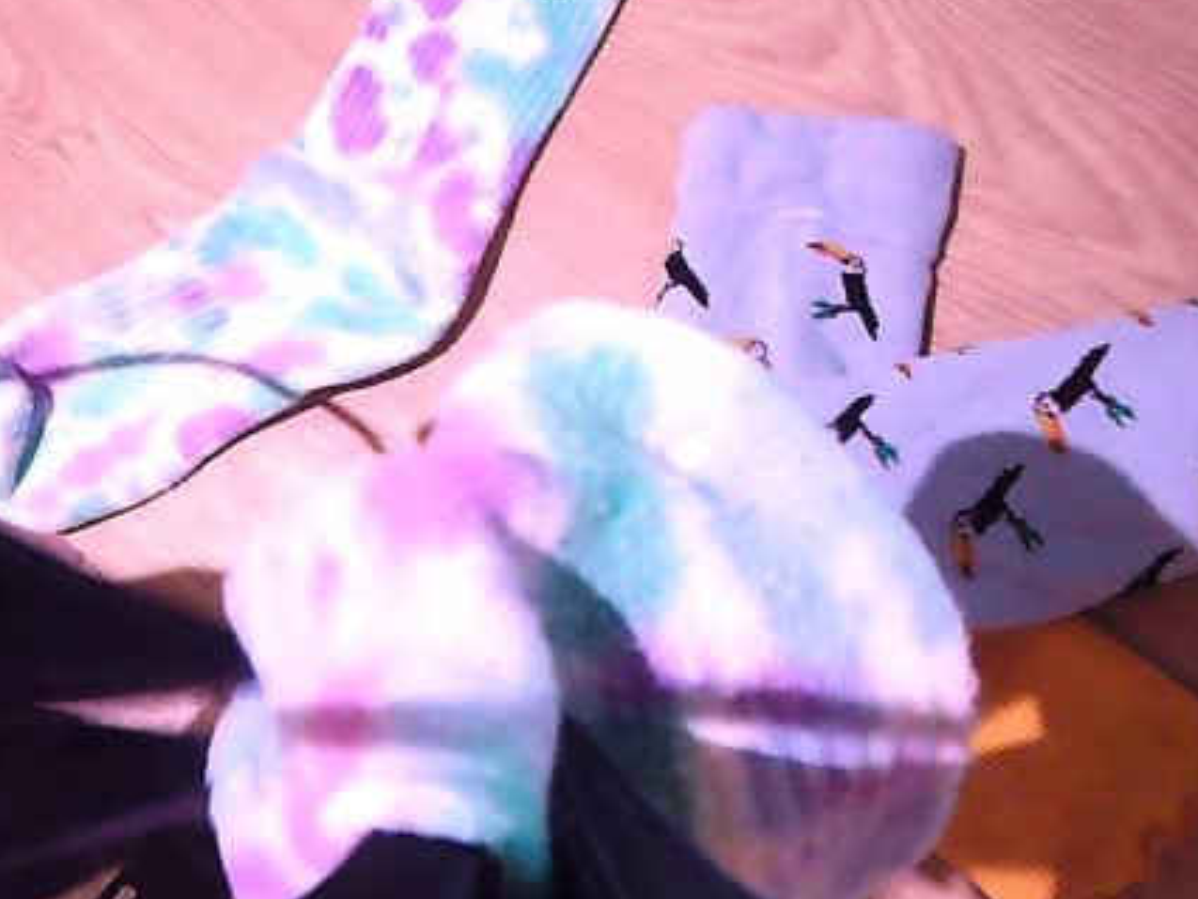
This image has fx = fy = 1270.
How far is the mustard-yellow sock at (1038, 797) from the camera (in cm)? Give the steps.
Real span ~ 7.3 cm
Opposite edges: (977, 882), (1141, 657)
Span in the image = sqrt((1141 - 977)**2 + (882 - 657)**2) = 278 px
Distance = focal length * real span / span in the image = 1270 * 7.3 / 278 = 33.3 cm
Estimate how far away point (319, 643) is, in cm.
11.6
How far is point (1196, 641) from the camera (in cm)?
34.0
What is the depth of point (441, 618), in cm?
11.2
